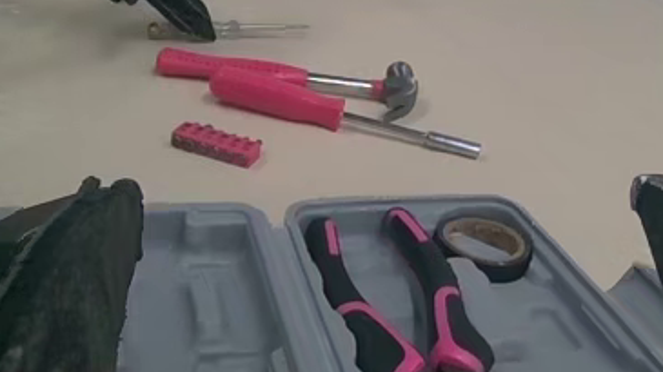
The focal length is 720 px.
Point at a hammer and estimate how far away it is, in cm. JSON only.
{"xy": [398, 88], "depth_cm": 46.7}
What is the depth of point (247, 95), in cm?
42.6
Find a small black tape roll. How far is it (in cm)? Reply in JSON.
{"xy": [498, 249], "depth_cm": 31.7}
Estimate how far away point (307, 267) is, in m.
0.275
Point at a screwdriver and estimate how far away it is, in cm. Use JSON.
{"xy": [253, 91], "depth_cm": 42.6}
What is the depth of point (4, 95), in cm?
40.9
